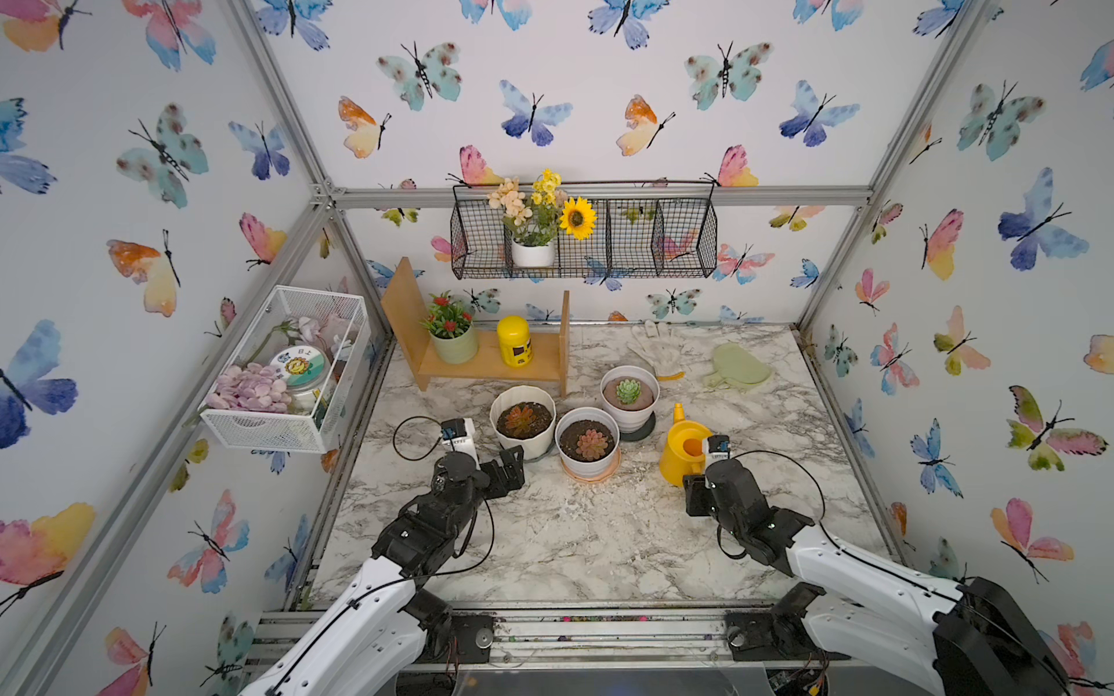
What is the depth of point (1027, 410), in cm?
63.8
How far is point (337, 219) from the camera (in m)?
0.976
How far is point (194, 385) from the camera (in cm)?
60.9
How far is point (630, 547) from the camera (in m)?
0.855
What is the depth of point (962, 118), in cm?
75.2
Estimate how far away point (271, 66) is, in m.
0.761
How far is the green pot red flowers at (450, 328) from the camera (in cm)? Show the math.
Endpoints: (429, 338), (472, 319)
Actual size ≈ 10.4 cm
Apparent size = √((472 - 429)² + (338 - 319)²) = 47 px
Focal length ≈ 440 px
Distance = focal length · actual size / apparent size = 440 · 10.4 / 47 = 97.4 cm
